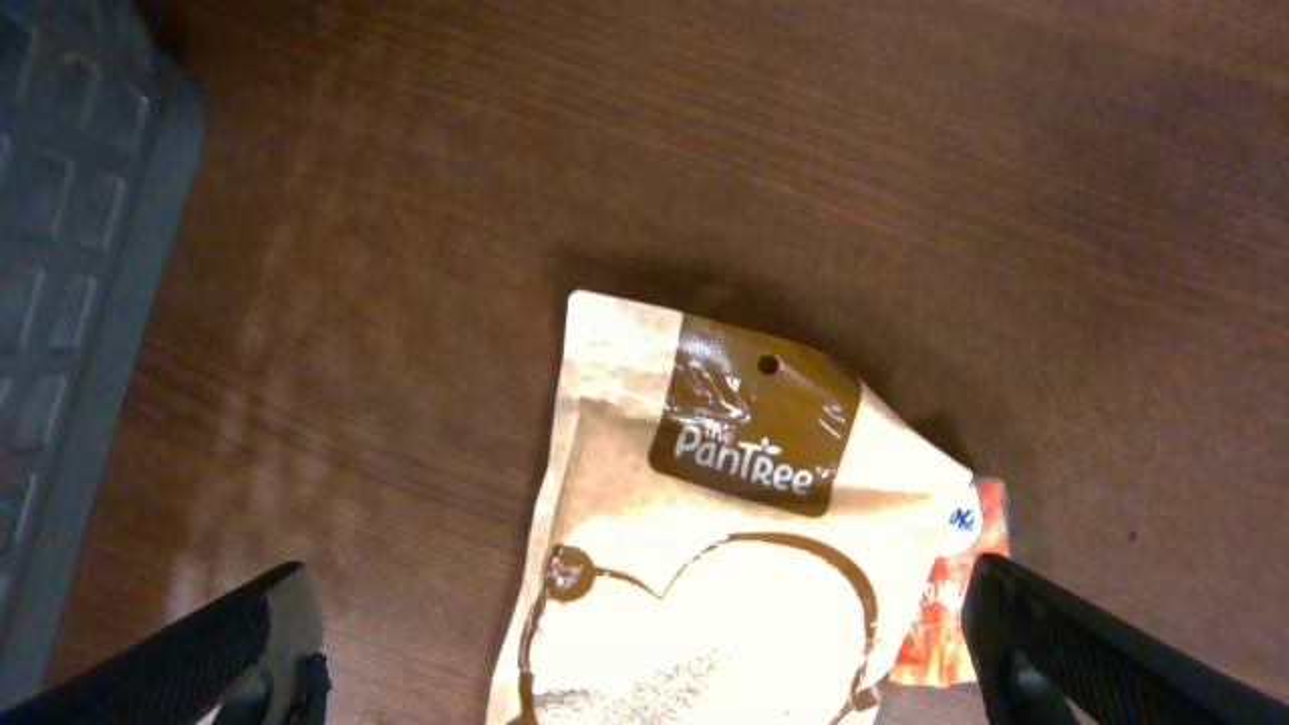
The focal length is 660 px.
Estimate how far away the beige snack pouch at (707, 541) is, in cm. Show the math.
Actual span: about 15.1 cm
Edges: (536, 507), (923, 585)
Span in pixels = sqrt((923 - 536)^2 + (585 - 507)^2) = 395 px
Depth = focal length * actual span / span in pixels = 660 * 15.1 / 395 = 25.2 cm
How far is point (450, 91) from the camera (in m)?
0.279
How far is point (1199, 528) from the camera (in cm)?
26.4
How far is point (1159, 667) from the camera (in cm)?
6.6
